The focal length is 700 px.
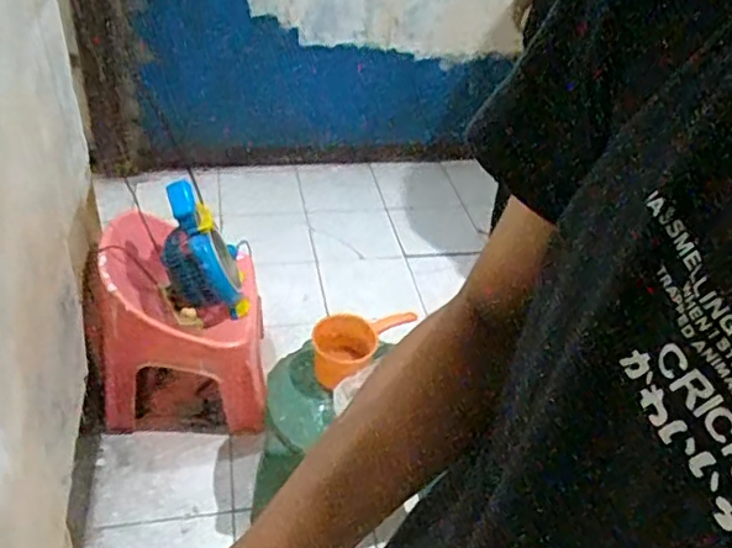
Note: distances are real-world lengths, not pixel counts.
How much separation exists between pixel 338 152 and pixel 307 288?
26.57 inches

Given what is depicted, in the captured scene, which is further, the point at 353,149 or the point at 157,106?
the point at 353,149

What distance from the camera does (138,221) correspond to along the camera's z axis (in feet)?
5.176

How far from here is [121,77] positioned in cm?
183.8

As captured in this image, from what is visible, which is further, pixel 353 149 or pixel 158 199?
pixel 353 149

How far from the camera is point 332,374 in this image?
4.587 ft

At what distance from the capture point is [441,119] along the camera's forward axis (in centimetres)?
256.9

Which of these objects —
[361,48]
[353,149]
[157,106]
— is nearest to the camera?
[157,106]

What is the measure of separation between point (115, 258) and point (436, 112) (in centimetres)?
144.1

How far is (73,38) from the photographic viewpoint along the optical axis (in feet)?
5.185

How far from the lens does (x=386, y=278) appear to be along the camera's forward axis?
2.146 metres

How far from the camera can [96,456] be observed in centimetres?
155.3

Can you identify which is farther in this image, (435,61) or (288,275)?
(435,61)

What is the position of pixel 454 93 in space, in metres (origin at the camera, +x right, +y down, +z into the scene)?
(0.319, -0.648, 2.518)

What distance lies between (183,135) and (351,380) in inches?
47.22

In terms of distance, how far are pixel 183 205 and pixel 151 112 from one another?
707 millimetres

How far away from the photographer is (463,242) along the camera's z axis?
2.602m

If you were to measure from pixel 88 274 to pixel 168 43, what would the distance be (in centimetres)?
82.4

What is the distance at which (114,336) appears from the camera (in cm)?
143.4

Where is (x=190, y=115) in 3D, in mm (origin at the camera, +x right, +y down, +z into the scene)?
(-550, -498, 2211)

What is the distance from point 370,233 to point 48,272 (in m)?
1.158

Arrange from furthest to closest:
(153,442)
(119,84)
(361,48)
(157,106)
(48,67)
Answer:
(361,48) > (157,106) > (119,84) > (153,442) > (48,67)

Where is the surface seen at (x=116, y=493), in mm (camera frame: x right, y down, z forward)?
(-532, 467, 1505)
